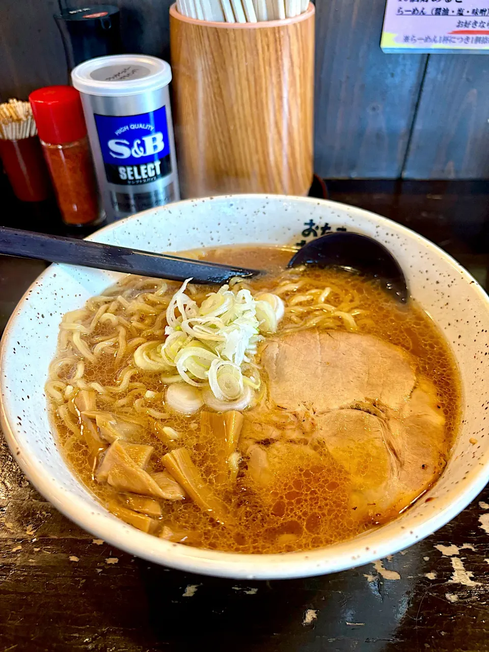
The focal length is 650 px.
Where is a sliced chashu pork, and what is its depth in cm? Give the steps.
Pixel: (360, 434)
Endpoints: (281, 338), (430, 483)
Span in the image = √((430 − 281)² + (483 − 338)²) = 208 px
Actual span ≈ 9.1 cm
Depth = focal length × actual span / span in the image = 650 × 9.1 / 208 = 28.4 cm
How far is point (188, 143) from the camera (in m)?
0.37
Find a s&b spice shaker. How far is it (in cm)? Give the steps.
Pixel: (129, 130)
Endpoints: (117, 55), (143, 210)
Span in the image = √((143 − 117)² + (210 − 55)²) = 157 px
Actual span ≈ 8.3 cm
Depth = focal length × actual span / span in the image = 650 × 8.3 / 157 = 34.4 cm
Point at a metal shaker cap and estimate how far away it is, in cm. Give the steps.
Pixel: (120, 75)
Endpoints: (71, 77), (170, 72)
Span in the image = √((170 − 71)² + (77 − 72)²) = 99 px
Actual span ≈ 5.2 cm
Depth = focal length × actual span / span in the image = 650 × 5.2 / 99 = 34.1 cm
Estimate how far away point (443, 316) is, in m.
0.32
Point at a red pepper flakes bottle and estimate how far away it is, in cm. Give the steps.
Pixel: (66, 153)
Endpoints: (51, 86), (85, 224)
Span in the image = √((85 − 51)² + (224 − 86)²) = 142 px
Actual span ≈ 7.9 cm
Depth = focal length × actual span / span in the image = 650 × 7.9 / 142 = 36.2 cm
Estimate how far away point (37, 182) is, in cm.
40.7
